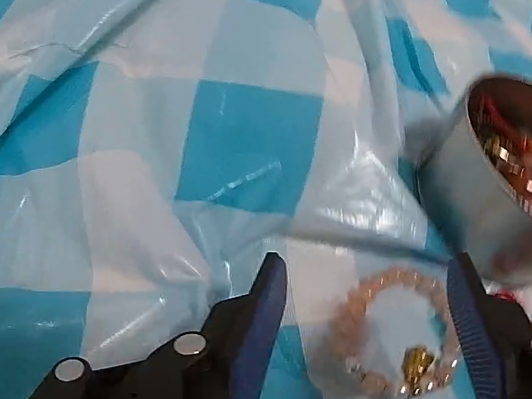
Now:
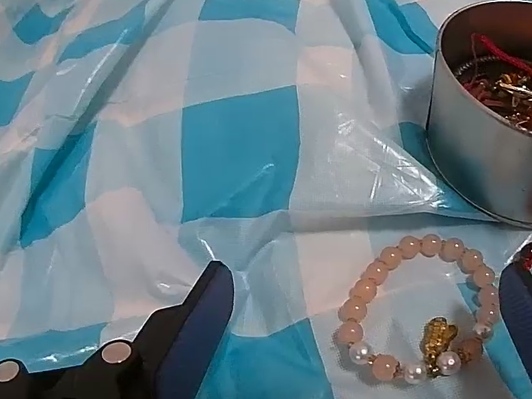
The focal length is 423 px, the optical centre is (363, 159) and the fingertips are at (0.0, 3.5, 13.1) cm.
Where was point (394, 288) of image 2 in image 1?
[378, 311]
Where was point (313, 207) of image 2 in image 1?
[315, 219]
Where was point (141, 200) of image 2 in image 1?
[144, 169]
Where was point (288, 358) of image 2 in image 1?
[275, 360]
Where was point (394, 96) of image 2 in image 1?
[399, 129]
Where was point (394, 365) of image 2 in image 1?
[383, 382]
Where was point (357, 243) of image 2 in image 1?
[343, 261]
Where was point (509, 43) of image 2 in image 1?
[508, 112]
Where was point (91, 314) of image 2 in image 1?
[67, 278]
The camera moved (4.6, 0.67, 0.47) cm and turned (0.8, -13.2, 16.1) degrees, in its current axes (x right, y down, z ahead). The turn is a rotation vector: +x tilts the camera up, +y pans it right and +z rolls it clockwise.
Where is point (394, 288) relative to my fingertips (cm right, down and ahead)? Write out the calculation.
In image 1: (378, 311)
Lens distortion: small
With the camera's turn undone = (378, 311) rotated by (-0.8, 13.2, -16.1) degrees = (523, 300)
Disparity in x = 523 - 394 = 129 px
Pixels from centre = 523 - 363 = 160 px
Depth = (focal length * move right - pixels from centre * move ahead) / disparity = (423 * 4.6 - 160 * 0.47) / 129 = (1945.8 - 75.2) / 129 = 1870.6 / 129 = 14.5 cm
Right of the camera: about 1.1 cm
Down from the camera: about 4.6 cm
Offset = (right, down, depth) - fingertips = (1.1, 4.6, 14.5) - (0.0, 3.5, 13.1) = (1.1, 1.1, 1.4) cm
Between the fingers? maybe
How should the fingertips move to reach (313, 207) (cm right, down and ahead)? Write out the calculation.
In image 1: (315, 219)
Lens distortion: small
With the camera's turn undone = (315, 219) rotated by (-0.8, 13.2, -16.1) degrees = (431, 223)
Disparity in x = 431 - 313 = 118 px
Pixels from centre = 431 - 363 = 68 px
Depth = (focal length * move right - pixels from centre * move ahead) / disparity = (423 * 4.6 - 68 * 0.47) / 118 = (1945.8 - 31.96) / 118 = 1913.84 / 118 = 16.2 cm
Right of the camera = (x - centre x) * depth / focal length = (313 - 363) * 16.2 / 423 = -1.9 cm
Down from the camera = (y - centre y) * depth / focal length = (207 - 159) * 16.2 / 423 = 1.8 cm
Offset = (right, down, depth) - fingertips = (-1.9, 1.8, 16.2) - (0.0, 3.5, 13.1) = (-1.9, -1.7, 3.1) cm
Between the fingers? no
